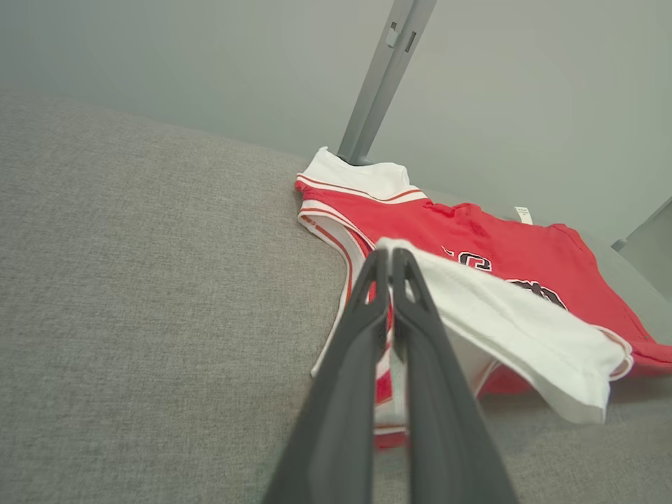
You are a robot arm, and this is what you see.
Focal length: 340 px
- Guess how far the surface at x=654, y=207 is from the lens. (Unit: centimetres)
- 94.4 cm
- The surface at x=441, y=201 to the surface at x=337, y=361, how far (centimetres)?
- 40.5 cm
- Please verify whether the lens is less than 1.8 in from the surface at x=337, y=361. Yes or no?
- No
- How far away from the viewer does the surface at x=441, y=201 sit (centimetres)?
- 43.9 cm
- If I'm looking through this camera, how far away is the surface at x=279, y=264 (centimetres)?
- 25.8 cm
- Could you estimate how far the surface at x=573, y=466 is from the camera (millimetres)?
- 217 mm
